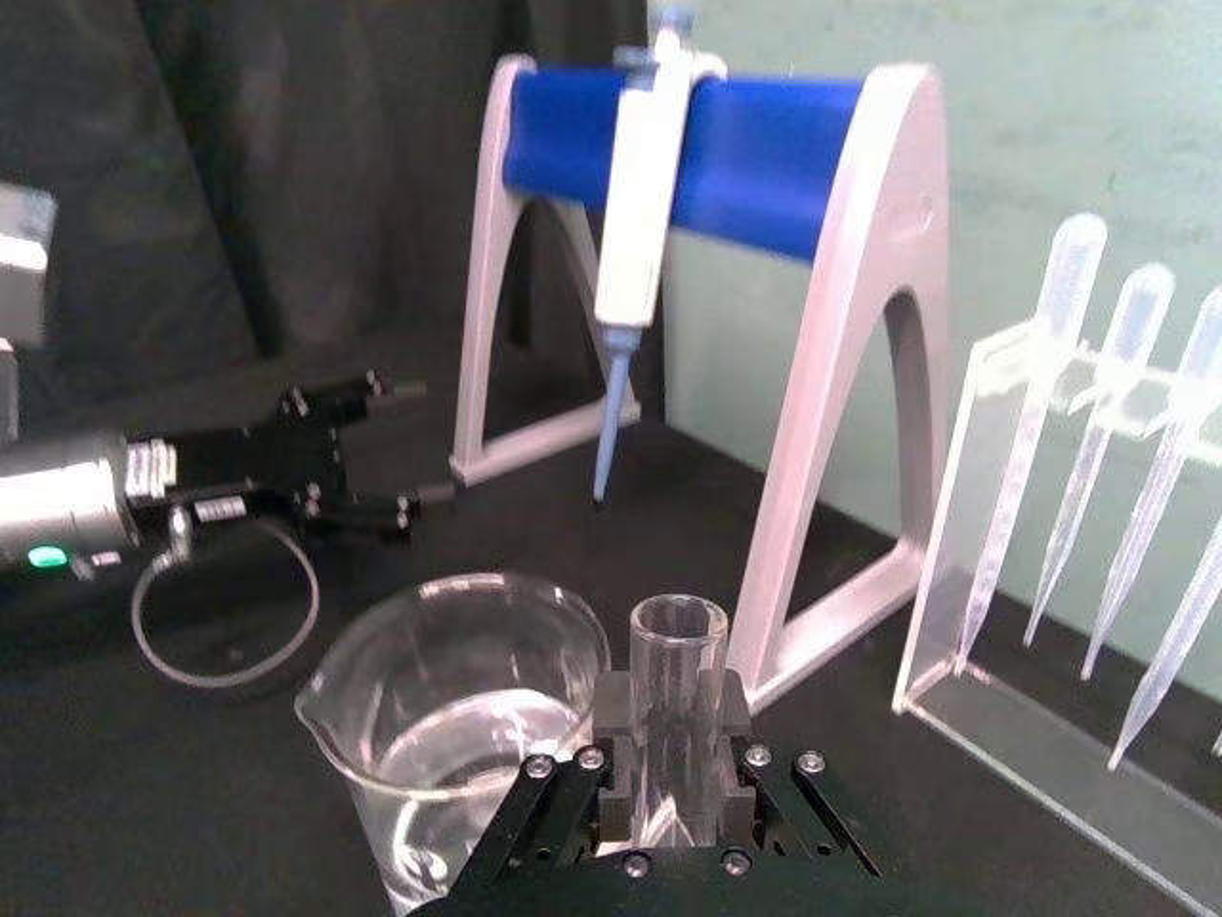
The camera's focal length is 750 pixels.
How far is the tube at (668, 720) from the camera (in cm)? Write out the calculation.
Real size ≈ 1.6 cm
Endpoints: (632, 720), (718, 720)
Apparent size = 718 - 632 = 86 px
Distance = focal length * real size / apparent size = 750 * 1.6 / 86 = 14.0 cm
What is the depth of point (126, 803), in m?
0.344
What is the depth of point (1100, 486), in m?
0.631
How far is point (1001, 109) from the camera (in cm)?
61.1
